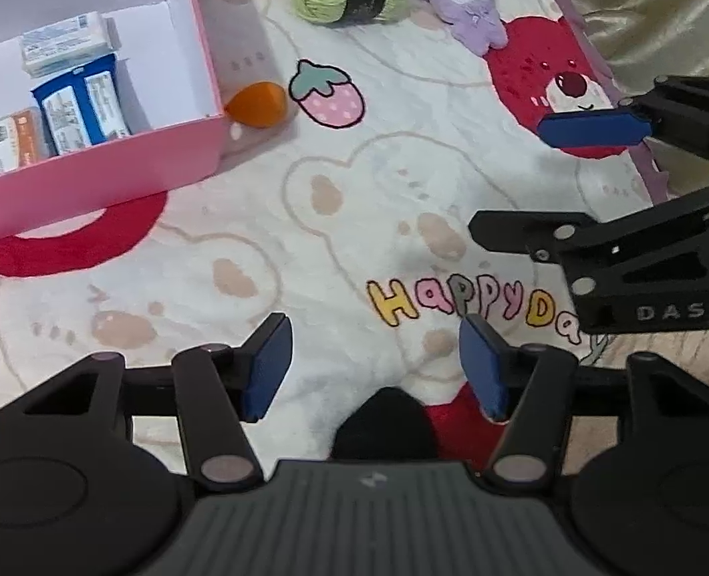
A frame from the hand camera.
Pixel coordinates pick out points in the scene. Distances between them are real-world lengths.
| point-to-point distance pixel x=131, y=72–pixel x=436, y=220 | 0.31 m |
| sensor-to-pixel x=581, y=166 distance | 0.50 m |
| distance pixel x=339, y=11 to pixel x=78, y=235 | 0.31 m |
| true distance pixel x=130, y=194 to pixel x=581, y=166 | 0.46 m |
| pixel x=78, y=235 depth from viewpoint | 0.36 m |
| distance from camera to pixel x=131, y=72 | 0.39 m |
| depth to pixel x=130, y=194 | 0.36 m |
